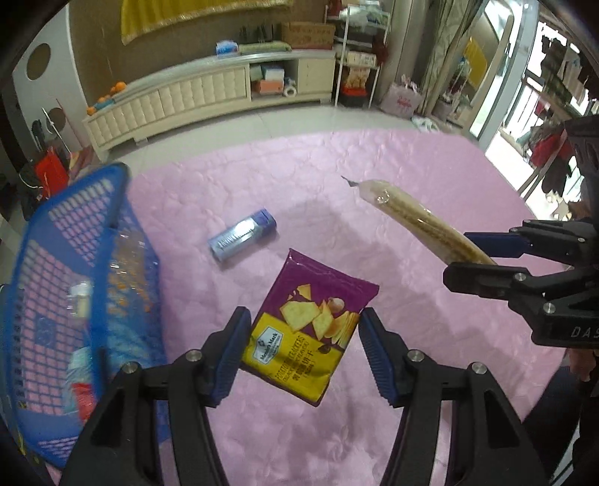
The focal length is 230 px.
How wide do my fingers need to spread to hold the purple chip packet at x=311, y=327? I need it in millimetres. 46 millimetres
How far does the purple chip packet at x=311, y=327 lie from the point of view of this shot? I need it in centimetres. 10.5 centimetres
